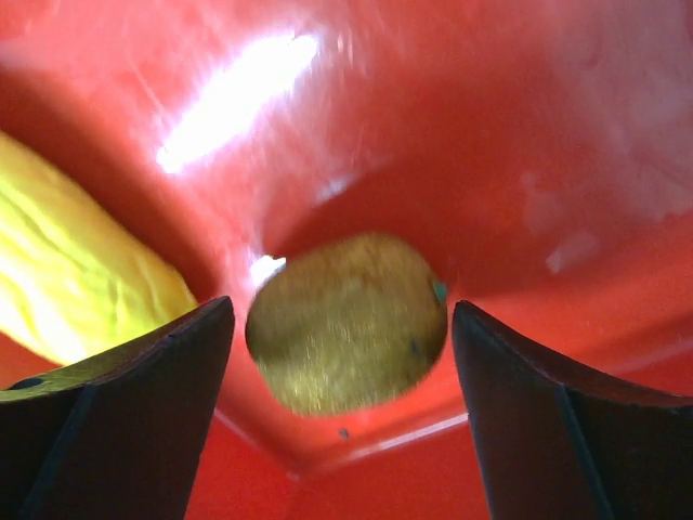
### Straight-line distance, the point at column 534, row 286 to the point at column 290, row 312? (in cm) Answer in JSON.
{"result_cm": 8.6}

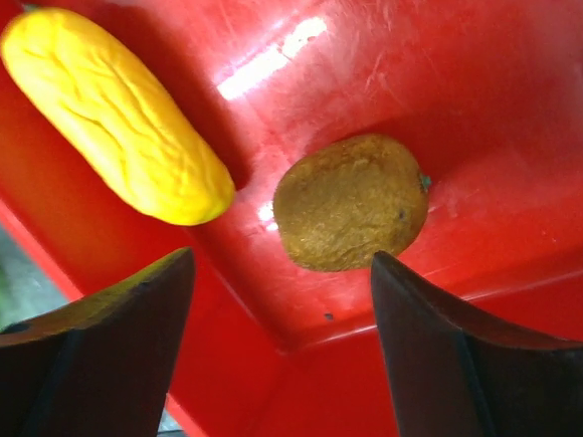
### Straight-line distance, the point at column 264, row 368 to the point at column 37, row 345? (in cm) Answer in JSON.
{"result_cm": 20.2}

